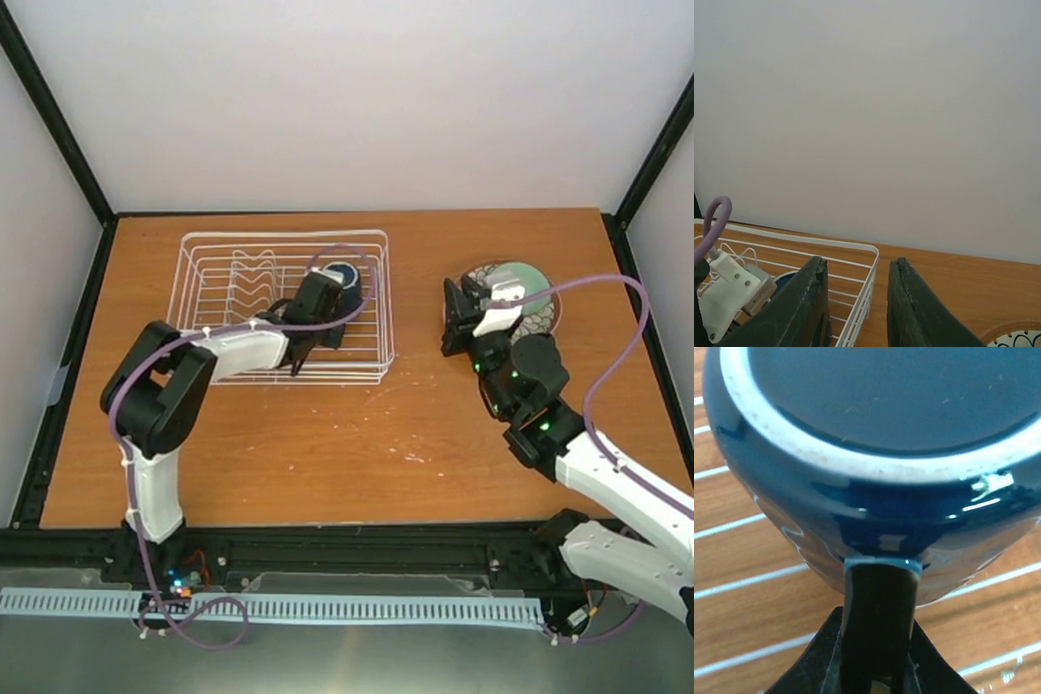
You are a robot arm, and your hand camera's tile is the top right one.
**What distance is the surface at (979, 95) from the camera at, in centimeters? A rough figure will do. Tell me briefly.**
From where the picture was taken, the surface at (979, 95) is about 47 cm away.

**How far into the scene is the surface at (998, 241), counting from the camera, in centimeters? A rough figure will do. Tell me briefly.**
Along the camera's viewing axis, the surface at (998, 241) is 56 cm out.

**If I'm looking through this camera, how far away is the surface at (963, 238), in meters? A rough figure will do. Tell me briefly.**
From the lens, the surface at (963, 238) is about 0.58 m away.

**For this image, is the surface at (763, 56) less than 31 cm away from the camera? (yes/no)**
no

